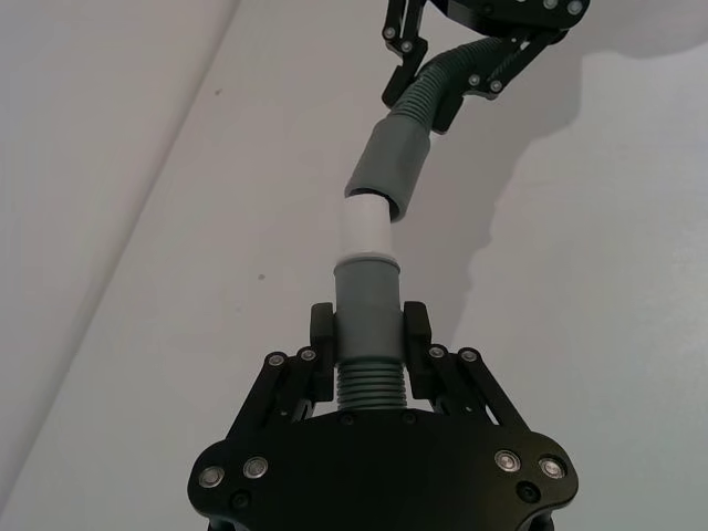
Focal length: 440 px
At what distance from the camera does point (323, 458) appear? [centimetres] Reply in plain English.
9.2 centimeters or so.
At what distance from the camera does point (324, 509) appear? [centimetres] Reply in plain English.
8.4 centimeters or so.
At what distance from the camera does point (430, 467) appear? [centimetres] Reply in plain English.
9.1 centimeters or so.
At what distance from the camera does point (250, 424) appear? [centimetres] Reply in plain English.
11.1 centimeters or so.
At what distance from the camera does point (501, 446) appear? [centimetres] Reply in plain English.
9.4 centimeters or so.
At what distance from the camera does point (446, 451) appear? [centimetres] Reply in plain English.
9.4 centimeters or so.
